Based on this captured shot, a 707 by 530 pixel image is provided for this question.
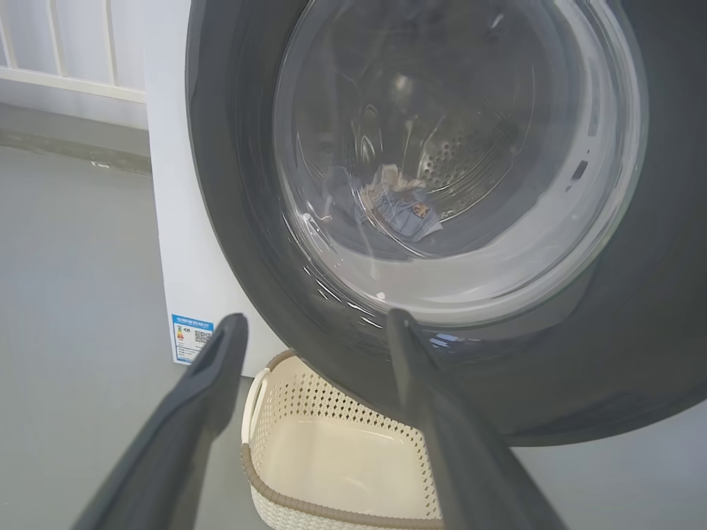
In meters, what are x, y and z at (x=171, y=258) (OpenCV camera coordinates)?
(-0.239, -0.008, 0.455)

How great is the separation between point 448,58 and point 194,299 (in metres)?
0.431

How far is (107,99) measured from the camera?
3.190 ft

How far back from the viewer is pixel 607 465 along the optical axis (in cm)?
61.0

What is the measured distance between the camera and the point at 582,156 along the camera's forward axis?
378 mm

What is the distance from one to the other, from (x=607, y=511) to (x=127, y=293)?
0.889 m

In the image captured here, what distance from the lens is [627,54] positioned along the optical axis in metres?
0.295

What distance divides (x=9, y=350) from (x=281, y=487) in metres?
0.492

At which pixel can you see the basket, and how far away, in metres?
(328, 457), 0.531 metres

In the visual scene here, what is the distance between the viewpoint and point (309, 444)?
21.28 inches

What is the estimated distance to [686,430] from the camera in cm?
71.0

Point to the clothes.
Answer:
[403, 210]

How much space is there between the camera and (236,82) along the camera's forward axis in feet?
1.045

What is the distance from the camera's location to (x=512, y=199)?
1.383 feet

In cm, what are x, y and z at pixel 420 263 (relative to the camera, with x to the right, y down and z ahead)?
(8.6, -0.2, 46.8)

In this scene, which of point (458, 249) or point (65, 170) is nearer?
point (458, 249)

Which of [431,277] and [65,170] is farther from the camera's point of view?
[65,170]

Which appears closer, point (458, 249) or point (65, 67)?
point (458, 249)

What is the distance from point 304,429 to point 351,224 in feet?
1.084
